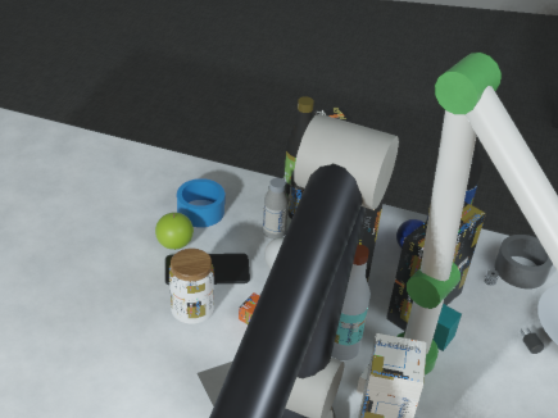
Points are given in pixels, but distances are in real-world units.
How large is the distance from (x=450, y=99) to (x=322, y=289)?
309mm

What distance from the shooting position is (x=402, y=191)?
2.937 meters

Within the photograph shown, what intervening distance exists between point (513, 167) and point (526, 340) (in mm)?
514

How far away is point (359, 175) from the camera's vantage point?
3.105ft

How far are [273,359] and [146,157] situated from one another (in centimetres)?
99.9

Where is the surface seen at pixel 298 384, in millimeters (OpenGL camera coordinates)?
(27, -247, -1117)

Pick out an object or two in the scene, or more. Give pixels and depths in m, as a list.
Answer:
- box (389, 400): 1.096 m
- bottle (275, 209): 1.526 m

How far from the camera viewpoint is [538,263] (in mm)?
1557

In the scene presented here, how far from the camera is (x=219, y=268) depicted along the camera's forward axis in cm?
149.3

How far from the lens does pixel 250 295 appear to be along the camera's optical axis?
1.411 meters

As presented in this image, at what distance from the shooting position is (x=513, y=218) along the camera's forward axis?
285.7 cm

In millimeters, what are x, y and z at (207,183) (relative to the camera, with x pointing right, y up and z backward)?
(-147, 51, -1625)

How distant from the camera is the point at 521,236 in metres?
1.552

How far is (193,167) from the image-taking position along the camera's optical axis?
68.33 inches
